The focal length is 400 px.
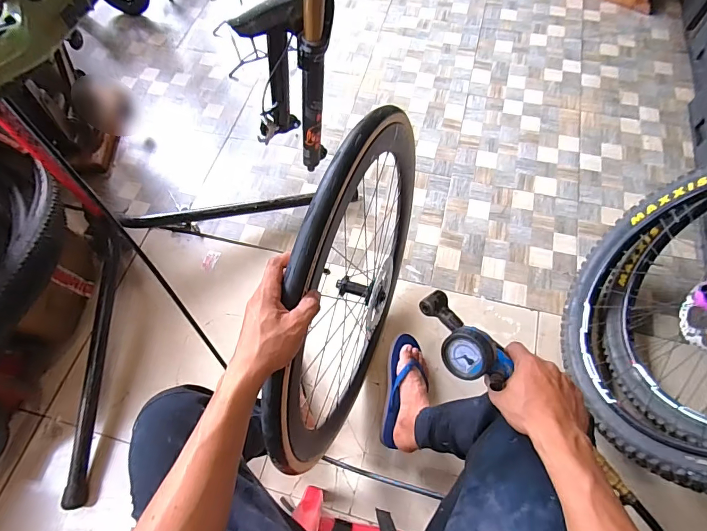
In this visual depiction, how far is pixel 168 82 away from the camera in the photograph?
5.035ft

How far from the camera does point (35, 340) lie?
105.9 centimetres

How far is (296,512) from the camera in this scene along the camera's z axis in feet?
2.718

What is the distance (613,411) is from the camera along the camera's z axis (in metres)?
0.845

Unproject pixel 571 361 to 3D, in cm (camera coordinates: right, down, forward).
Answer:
(53.8, 23.7, 98.6)

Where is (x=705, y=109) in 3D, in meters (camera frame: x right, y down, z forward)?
(1.172, -0.519, 1.331)

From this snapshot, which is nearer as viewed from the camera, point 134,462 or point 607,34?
point 134,462

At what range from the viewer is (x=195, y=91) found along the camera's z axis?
4.944 ft

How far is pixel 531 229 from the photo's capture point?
121.9cm

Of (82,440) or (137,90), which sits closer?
(82,440)

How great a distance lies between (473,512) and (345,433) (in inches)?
21.07

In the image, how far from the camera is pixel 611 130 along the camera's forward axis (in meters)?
1.365

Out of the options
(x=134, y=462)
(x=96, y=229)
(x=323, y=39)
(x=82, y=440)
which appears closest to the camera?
(x=134, y=462)

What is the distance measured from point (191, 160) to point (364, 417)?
1019mm

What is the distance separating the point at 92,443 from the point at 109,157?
90.1cm

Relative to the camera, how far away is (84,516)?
0.933 m

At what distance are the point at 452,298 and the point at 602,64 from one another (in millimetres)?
1141

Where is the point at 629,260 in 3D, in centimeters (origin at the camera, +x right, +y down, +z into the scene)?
(74.0, -1.3, 107.4)

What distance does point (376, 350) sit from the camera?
1.057 metres

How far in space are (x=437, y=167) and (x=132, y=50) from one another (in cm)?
131.4

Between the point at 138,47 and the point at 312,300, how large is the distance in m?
1.700

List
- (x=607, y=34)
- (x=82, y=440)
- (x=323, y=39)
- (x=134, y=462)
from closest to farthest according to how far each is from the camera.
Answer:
1. (x=134, y=462)
2. (x=323, y=39)
3. (x=82, y=440)
4. (x=607, y=34)

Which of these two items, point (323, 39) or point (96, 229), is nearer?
point (323, 39)
